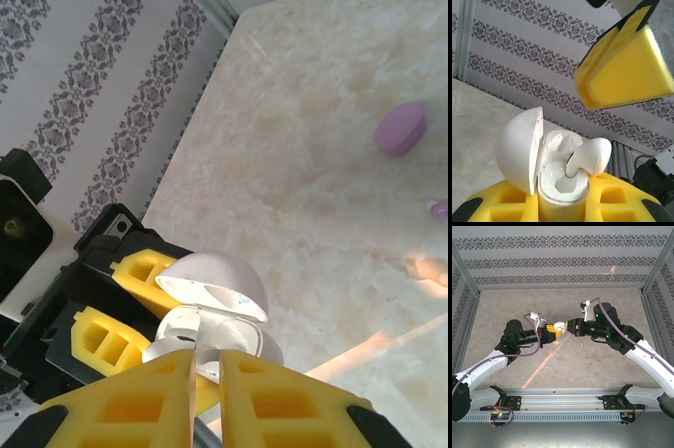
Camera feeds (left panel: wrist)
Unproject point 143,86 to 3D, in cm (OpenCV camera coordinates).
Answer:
(-16.6, -28.3, 74.8)

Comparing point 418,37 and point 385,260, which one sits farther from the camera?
point 418,37

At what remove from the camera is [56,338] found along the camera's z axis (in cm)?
14.6

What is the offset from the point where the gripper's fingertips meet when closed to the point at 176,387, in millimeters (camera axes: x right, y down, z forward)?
(-5, -5, -24)

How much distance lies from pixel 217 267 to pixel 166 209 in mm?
590

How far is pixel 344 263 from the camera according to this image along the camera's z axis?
0.43m

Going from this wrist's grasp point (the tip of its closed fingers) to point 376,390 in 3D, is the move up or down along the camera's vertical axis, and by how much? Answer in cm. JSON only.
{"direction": "down", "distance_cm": 12.6}

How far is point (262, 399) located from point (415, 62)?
517mm

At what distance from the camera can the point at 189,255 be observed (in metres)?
0.13

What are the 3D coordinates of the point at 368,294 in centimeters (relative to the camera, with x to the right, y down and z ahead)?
(15.5, 7.6, 40.0)

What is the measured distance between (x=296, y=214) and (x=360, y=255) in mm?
106

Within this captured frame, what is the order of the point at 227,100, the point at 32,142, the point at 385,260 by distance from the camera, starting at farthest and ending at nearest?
the point at 227,100, the point at 32,142, the point at 385,260

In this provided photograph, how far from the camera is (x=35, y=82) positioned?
2.014ft

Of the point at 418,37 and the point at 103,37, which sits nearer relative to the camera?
the point at 418,37

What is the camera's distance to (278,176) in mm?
545

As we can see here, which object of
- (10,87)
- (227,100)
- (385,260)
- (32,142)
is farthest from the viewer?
(227,100)

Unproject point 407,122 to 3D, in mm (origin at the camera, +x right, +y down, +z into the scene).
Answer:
(204, -113, 419)

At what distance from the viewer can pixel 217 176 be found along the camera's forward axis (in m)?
0.64

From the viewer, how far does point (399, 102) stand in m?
0.46

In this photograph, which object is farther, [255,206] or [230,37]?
[230,37]

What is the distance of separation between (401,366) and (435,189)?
0.18 metres

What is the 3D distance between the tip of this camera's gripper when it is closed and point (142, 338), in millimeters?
53

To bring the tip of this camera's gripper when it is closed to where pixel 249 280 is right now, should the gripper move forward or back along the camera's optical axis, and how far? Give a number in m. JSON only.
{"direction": "forward", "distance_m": 0.025}

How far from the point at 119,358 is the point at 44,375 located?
2.06 inches

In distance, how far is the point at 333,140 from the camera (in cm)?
50.6

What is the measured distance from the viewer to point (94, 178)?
2.365 ft

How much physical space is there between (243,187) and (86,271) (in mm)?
431
